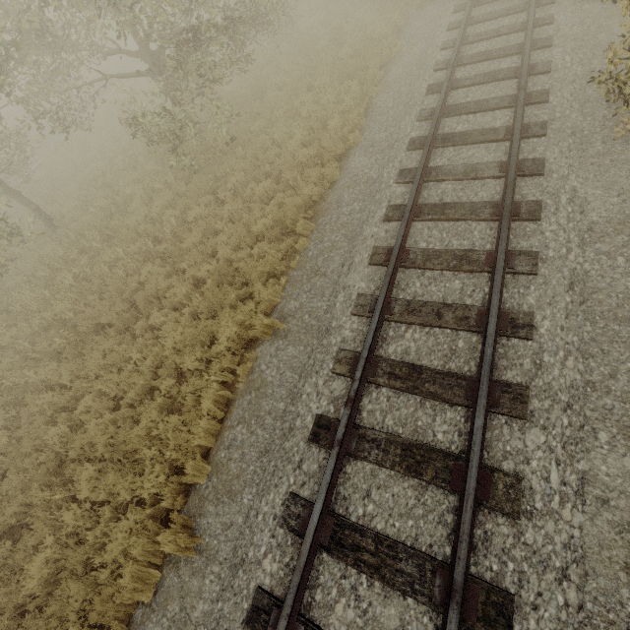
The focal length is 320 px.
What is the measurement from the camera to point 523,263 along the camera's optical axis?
4.57 m

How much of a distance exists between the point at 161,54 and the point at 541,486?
14.8 metres

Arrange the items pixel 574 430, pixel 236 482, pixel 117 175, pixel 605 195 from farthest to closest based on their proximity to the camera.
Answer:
1. pixel 117 175
2. pixel 605 195
3. pixel 236 482
4. pixel 574 430

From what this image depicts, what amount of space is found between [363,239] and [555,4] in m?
8.13

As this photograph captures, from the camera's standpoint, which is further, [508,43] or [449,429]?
[508,43]

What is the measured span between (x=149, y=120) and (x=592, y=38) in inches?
417

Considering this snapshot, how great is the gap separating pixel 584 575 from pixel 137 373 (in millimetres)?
7277

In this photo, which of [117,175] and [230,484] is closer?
[230,484]

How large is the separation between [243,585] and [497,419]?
3638 millimetres

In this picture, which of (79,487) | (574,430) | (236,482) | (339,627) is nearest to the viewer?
(339,627)

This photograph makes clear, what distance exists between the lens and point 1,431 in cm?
706

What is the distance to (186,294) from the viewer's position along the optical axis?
7730mm

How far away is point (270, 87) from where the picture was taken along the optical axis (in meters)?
11.9

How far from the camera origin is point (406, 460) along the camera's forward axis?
12.5ft

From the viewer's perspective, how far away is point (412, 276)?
518 cm

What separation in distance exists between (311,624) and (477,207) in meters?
6.18

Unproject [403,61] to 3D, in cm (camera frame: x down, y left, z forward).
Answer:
(-742, -258, 922)

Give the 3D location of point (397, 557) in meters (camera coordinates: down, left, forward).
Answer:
(2.60, -0.88, 3.38)

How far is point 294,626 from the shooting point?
3373 millimetres

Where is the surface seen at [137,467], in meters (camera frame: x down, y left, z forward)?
(2.88, 3.36, 5.96)

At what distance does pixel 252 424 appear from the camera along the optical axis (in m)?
4.98

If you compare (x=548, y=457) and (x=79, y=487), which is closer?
(x=548, y=457)

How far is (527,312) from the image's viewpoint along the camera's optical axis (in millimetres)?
4203
